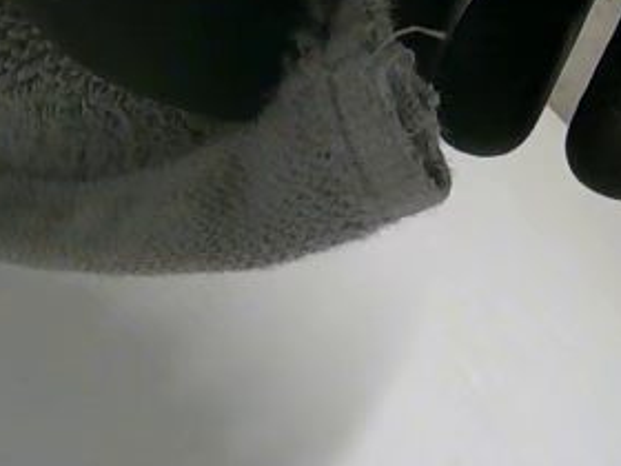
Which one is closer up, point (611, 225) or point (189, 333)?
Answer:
point (189, 333)
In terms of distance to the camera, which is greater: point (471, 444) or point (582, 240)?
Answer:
point (582, 240)
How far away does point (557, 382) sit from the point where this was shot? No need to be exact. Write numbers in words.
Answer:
three hundred sixty-three millimetres
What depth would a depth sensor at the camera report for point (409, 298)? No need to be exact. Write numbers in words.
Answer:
three hundred thirty-one millimetres
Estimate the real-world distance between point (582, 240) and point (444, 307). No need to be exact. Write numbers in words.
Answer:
one hundred eighty millimetres
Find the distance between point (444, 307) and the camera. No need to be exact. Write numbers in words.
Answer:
three hundred forty-three millimetres
